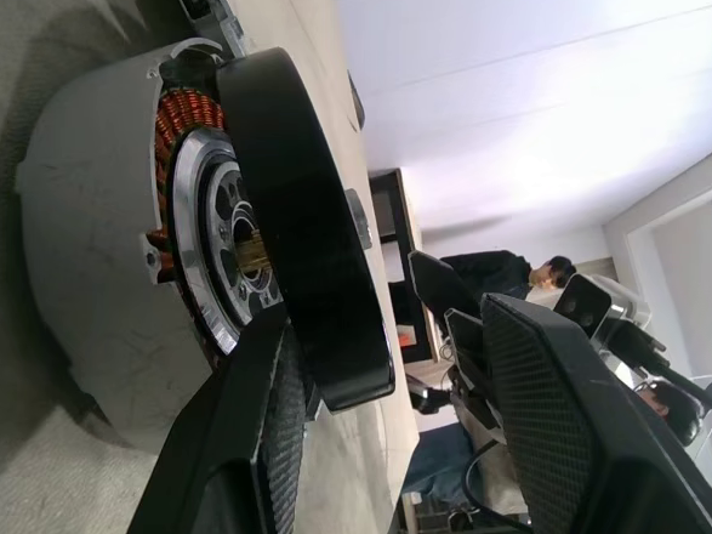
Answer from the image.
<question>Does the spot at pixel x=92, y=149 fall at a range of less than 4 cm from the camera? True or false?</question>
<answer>false</answer>
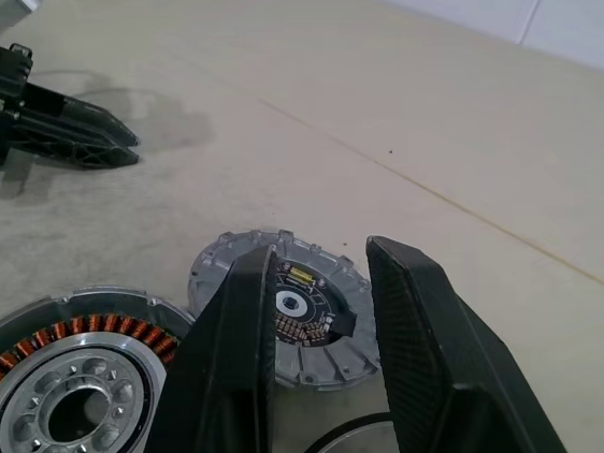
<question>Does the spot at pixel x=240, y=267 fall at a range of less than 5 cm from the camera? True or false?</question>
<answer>false</answer>
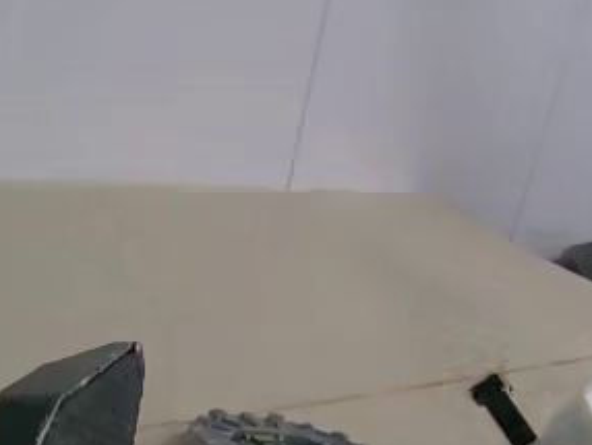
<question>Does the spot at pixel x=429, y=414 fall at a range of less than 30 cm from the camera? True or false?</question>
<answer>false</answer>
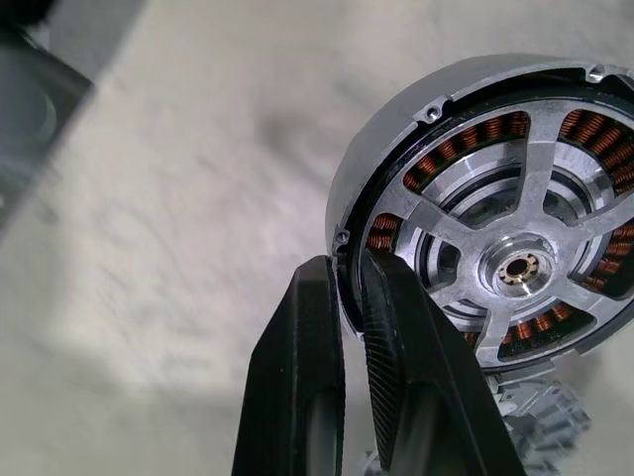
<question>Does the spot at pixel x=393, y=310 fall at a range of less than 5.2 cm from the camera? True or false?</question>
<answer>false</answer>
